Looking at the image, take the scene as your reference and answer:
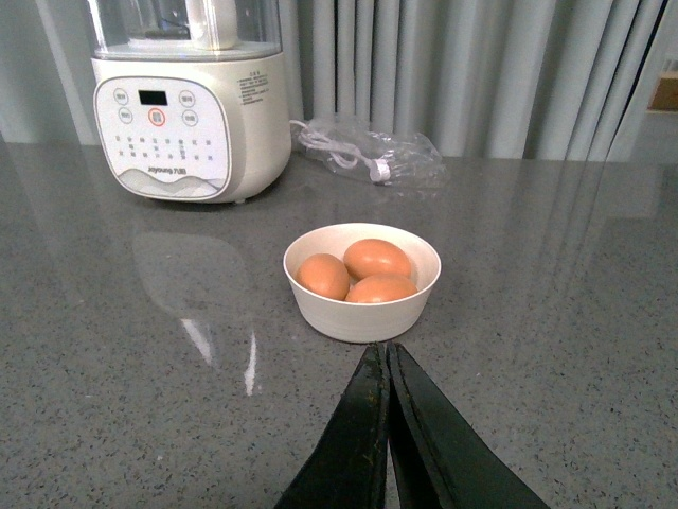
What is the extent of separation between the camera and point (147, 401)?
0.264 m

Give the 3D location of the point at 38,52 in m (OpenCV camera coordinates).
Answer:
(-0.505, -0.347, 0.699)

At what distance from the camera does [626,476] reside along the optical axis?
0.224 meters

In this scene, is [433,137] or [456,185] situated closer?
[456,185]

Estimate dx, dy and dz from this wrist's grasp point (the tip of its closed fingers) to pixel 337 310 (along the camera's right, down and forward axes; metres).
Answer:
(-0.010, 0.011, 0.183)

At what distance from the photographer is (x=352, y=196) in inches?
22.07

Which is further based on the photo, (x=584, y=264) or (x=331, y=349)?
(x=584, y=264)

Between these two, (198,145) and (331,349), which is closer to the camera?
(331,349)

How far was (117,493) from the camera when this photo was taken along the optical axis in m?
0.213

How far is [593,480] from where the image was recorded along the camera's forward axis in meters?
0.222

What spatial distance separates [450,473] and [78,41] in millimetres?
839

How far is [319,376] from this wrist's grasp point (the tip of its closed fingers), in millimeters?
193

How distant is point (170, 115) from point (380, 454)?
0.451m

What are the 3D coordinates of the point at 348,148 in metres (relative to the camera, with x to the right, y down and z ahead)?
(0.012, -0.166, 0.634)

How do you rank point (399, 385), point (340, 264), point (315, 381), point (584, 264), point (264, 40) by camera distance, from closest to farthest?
1. point (399, 385)
2. point (315, 381)
3. point (340, 264)
4. point (584, 264)
5. point (264, 40)

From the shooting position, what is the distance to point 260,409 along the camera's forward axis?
0.851ft

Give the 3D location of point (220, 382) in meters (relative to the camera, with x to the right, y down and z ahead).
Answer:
(-0.079, 0.081, 0.278)

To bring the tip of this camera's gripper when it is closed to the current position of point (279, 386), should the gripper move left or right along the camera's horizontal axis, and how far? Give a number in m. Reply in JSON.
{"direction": "left", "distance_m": 0.048}

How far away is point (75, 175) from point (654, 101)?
3.021ft

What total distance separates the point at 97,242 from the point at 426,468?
0.469 meters

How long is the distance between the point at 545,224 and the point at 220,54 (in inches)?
15.93

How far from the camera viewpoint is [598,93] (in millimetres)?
649

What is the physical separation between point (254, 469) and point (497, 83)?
2.215ft

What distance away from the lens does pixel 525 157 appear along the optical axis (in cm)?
73.9

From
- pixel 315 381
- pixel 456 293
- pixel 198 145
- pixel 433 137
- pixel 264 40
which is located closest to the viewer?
pixel 315 381

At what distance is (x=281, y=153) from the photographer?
1.788ft

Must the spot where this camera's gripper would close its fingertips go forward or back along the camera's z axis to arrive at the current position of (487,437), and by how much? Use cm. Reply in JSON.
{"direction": "forward", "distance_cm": 14.3}
